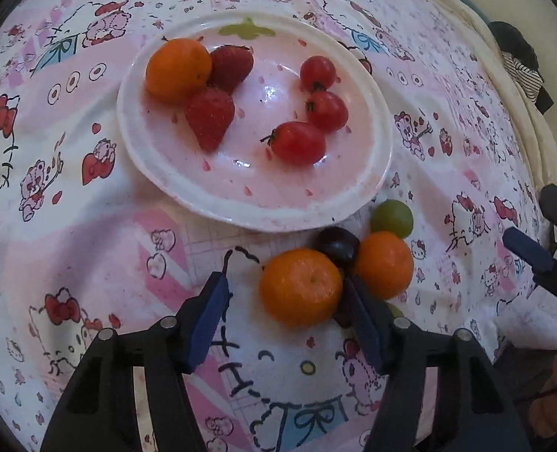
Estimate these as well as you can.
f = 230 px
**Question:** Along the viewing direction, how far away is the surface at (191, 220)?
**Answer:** 11.9 centimetres

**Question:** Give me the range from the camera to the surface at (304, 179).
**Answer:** 14.8 centimetres

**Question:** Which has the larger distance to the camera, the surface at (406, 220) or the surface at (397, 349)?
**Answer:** the surface at (406, 220)

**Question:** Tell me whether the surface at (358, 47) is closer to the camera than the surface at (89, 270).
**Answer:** no

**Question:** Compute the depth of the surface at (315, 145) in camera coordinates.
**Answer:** 13.8 centimetres

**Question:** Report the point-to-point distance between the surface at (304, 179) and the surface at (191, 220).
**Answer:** 7.6 centimetres

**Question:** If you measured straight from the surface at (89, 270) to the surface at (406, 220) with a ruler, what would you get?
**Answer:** 20.1 centimetres

